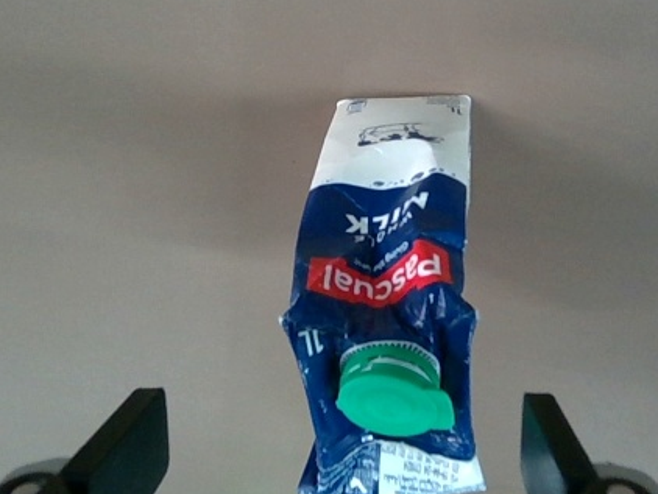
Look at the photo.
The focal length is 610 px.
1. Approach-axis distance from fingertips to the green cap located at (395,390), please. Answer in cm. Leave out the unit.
0.8
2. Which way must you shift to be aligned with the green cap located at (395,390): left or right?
right
